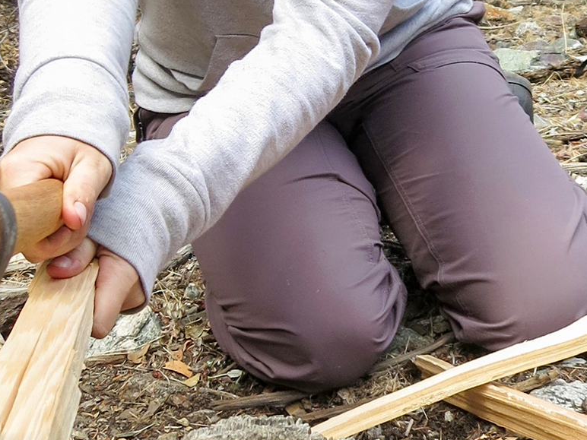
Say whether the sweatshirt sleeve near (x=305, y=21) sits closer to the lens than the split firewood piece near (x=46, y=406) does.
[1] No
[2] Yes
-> [1] No
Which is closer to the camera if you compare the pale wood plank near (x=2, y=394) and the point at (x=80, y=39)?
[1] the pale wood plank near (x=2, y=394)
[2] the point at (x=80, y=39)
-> [1] the pale wood plank near (x=2, y=394)
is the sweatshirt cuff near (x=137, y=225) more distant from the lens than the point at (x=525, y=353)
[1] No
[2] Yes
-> [1] No
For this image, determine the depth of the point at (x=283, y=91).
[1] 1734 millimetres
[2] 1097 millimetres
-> [2] 1097 millimetres
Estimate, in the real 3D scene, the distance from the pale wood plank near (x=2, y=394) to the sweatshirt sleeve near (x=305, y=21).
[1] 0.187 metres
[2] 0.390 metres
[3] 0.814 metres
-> [2] 0.390 metres
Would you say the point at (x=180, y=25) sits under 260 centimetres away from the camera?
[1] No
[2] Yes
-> [2] Yes
